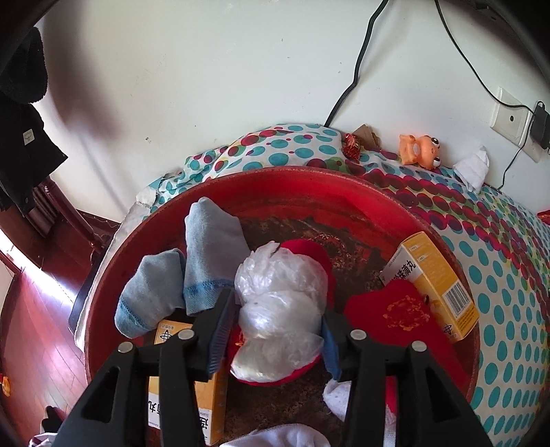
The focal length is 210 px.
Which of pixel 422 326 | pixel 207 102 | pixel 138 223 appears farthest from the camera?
pixel 138 223

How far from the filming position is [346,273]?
178 millimetres

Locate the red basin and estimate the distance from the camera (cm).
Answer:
(343,185), 20.5 cm

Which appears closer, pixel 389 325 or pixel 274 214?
pixel 389 325

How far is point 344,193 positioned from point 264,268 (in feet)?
0.484

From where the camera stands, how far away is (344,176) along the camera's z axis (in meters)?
0.200

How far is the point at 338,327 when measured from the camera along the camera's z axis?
0.083m

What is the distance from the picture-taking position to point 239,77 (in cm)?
28.2

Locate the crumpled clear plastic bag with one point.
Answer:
(278, 302)

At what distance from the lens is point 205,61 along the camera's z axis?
264mm

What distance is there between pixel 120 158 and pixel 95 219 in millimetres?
951

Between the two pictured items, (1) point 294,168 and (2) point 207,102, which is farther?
(2) point 207,102

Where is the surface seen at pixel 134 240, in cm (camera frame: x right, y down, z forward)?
(-13.5, 0.3, 17.7)

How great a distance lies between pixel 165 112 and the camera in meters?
0.372

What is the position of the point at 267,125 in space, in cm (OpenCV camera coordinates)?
(-0.6, -20.5, 34.9)

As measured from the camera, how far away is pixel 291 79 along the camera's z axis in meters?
0.267

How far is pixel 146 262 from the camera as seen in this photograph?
0.136m

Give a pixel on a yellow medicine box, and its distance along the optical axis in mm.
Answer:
(436, 286), 107 mm

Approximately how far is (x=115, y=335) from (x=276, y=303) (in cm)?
16.8

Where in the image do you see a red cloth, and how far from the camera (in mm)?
[402, 316], 103 mm

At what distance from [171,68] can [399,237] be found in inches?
18.71
